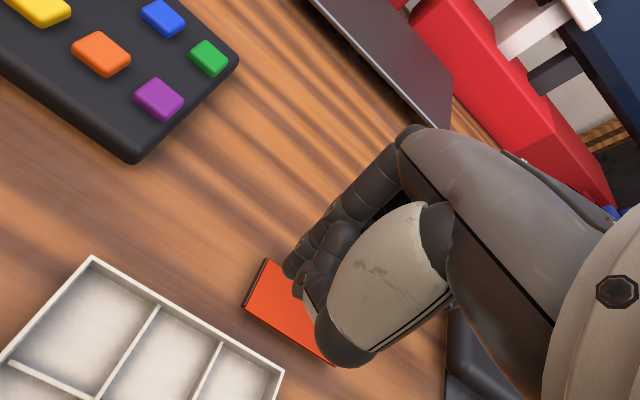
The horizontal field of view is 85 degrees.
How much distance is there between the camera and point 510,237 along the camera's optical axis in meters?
0.06

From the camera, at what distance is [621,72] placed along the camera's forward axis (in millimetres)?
782

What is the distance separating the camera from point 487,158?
8.0cm

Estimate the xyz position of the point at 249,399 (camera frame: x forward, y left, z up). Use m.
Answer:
(0.259, 0.052, -0.147)

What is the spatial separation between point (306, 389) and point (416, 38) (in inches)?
26.48

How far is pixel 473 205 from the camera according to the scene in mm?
70

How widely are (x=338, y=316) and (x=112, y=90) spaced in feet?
0.88

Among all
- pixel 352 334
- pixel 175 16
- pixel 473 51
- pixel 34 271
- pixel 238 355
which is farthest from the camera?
pixel 473 51

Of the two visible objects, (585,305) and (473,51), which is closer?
(585,305)

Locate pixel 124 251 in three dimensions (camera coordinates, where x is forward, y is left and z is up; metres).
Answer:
(0.252, 0.140, -0.037)

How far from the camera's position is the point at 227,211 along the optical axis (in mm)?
319

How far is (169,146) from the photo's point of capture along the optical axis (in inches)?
12.17

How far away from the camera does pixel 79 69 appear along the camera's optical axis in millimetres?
259

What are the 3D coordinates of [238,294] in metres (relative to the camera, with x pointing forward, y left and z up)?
(0.292, 0.068, -0.079)

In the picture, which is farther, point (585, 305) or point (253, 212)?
point (253, 212)

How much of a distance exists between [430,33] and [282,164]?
0.56 meters

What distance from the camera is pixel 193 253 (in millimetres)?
283

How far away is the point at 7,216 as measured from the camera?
21.8 centimetres

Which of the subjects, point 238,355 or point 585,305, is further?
point 238,355

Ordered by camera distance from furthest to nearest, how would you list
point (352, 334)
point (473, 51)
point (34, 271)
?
point (473, 51) > point (34, 271) > point (352, 334)

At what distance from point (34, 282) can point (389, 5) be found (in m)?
0.72

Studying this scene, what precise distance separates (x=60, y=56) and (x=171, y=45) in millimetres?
94

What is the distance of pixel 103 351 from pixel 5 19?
0.767 feet
